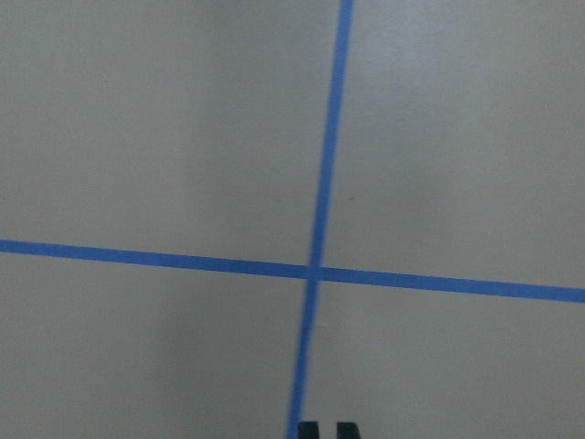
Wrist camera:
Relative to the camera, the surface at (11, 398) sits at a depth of 33 cm.
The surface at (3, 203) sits 34 cm from the camera.
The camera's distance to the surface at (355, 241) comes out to 32 cm.
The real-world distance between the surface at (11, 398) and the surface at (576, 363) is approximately 43 cm.
